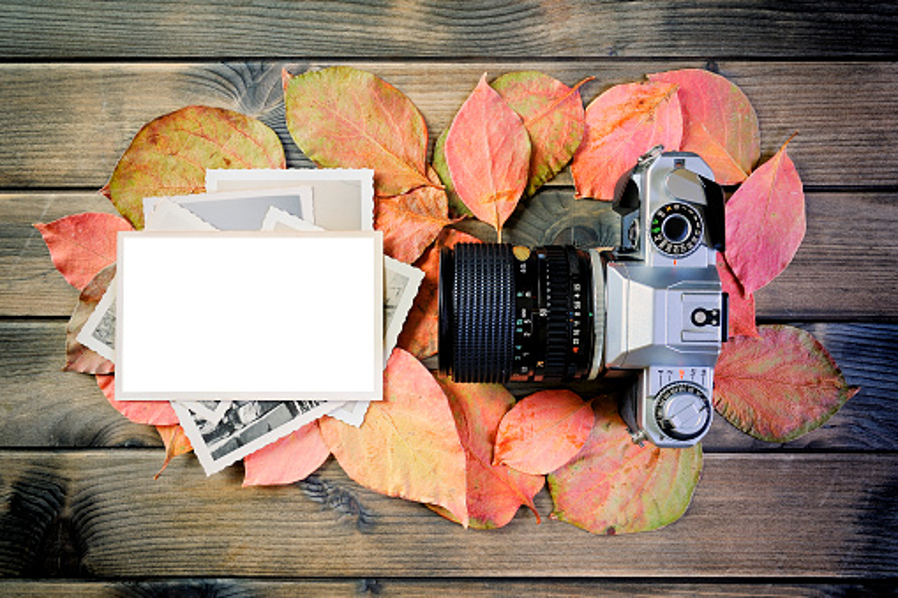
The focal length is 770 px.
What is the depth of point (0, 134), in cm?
41.1
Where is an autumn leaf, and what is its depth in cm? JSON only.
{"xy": [187, 156], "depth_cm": 40.0}
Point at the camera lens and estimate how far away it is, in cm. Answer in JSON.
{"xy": [517, 313], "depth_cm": 35.0}
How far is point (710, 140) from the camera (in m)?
0.400
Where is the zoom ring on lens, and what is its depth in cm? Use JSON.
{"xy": [484, 313], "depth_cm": 34.8}
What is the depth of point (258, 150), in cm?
40.2
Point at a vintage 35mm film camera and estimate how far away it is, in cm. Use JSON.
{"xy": [606, 304], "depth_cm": 34.4}
